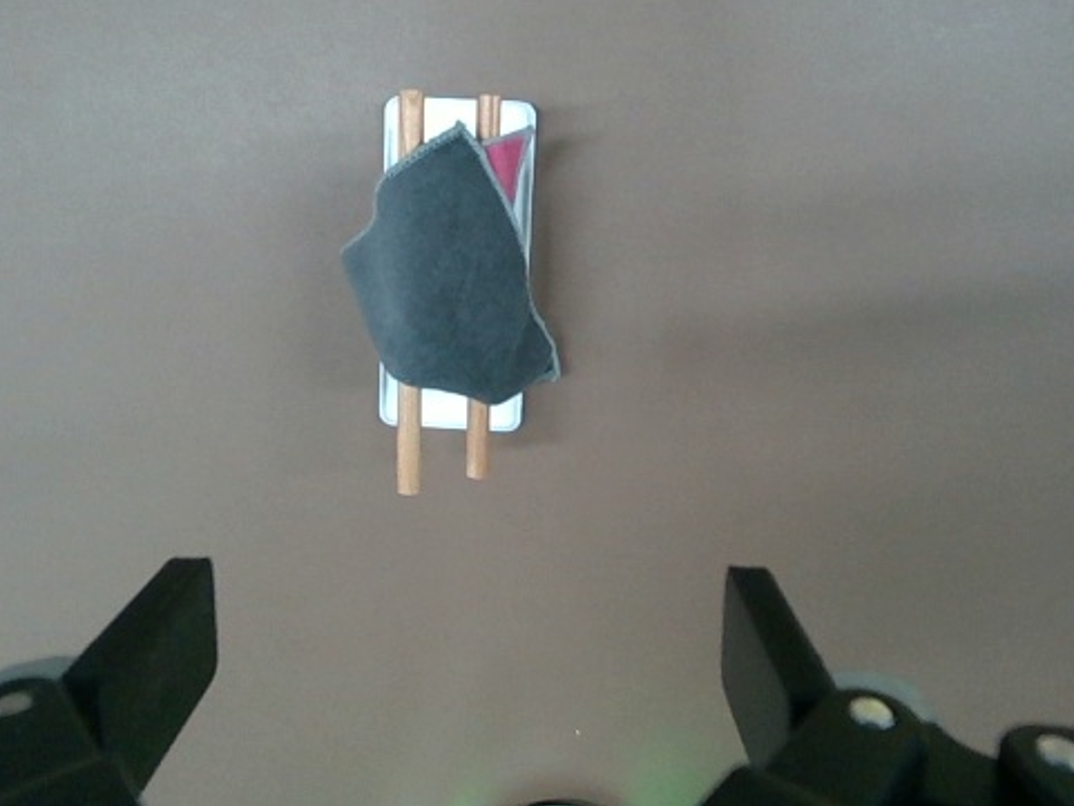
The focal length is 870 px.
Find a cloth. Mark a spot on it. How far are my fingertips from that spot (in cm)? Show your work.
Where the fingertips would meet: pixel (470, 615), depth: about 16.4 cm
Cloth: pixel (436, 269), depth: about 50.4 cm
Ahead = object depth - fingertip depth = 50.4 - 16.4 = 34.0 cm
Right of the fingertips: about -4.1 cm
Down from the fingertips: about -7.4 cm
Total distance = sqrt(ahead^2 + right^2 + down^2) = sqrt(34.0^2 + (-4.1)^2 + (-7.4)^2) = 35.0 cm
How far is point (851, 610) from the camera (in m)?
0.67
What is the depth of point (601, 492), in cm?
66.2
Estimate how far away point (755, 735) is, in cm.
12.7
